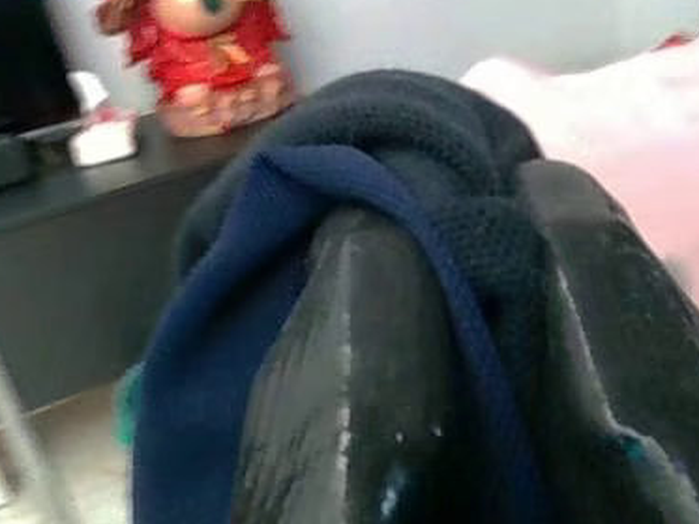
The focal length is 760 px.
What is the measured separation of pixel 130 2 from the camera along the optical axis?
1.431 metres

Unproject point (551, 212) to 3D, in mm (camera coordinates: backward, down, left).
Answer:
(-75, -5, -20)

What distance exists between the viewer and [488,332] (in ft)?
0.219

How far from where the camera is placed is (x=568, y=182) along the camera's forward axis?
0.273 feet

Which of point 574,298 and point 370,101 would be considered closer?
point 574,298

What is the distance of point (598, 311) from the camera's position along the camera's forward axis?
0.205 ft

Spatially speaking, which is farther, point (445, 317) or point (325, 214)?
point (325, 214)

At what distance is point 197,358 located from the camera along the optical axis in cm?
10.2

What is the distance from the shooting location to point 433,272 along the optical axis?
69 mm

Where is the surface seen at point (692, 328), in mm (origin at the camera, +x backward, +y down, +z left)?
(-63, 5, -29)

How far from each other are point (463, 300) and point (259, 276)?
36 millimetres

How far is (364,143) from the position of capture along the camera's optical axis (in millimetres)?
92

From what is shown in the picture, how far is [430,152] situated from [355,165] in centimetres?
1.2

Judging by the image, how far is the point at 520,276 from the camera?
70mm

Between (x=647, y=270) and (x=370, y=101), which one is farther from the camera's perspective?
(x=370, y=101)

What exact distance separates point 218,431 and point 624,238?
0.057m

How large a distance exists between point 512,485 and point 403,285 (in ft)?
0.061

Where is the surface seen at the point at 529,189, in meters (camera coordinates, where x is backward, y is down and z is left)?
(-0.082, -0.008, -0.020)

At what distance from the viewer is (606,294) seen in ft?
0.209

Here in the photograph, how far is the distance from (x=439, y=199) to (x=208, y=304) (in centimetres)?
3.6
